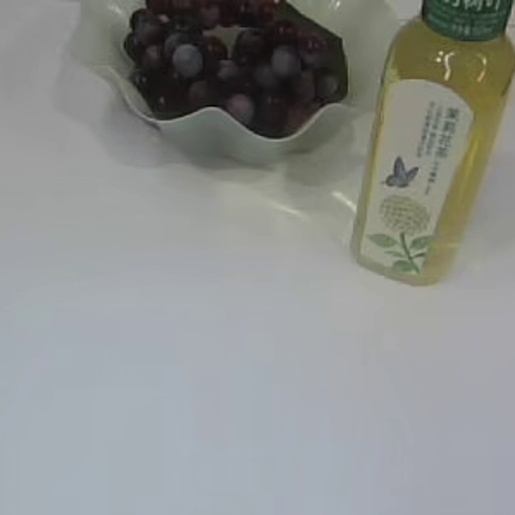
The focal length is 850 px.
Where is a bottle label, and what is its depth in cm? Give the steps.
Position in the image: (429, 119)
Opposite edges: (373, 170), (449, 186)
Size in pixels = sqrt((449 - 373)**2 + (186 - 170)**2) = 78 px
Actual size ~ 3.8 cm
Depth = focal length * actual size / size in pixels = 850 * 3.8 / 78 = 41.4 cm
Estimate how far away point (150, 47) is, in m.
0.504
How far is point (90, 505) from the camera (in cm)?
37.5
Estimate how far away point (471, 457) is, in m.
0.399
